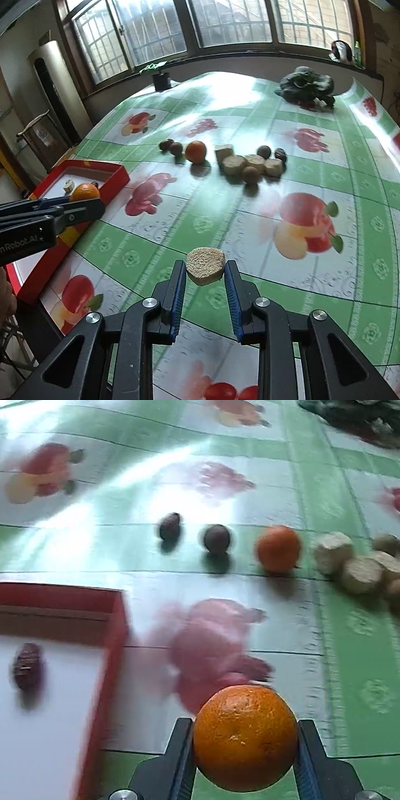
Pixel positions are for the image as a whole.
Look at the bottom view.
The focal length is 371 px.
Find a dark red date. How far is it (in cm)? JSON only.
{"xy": [27, 666], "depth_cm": 18.9}
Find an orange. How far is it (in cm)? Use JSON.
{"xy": [246, 736], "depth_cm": 10.3}
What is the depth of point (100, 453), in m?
0.347
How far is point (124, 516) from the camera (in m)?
0.305
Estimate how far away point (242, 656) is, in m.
0.230
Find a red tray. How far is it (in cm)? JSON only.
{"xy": [122, 624], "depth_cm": 21.7}
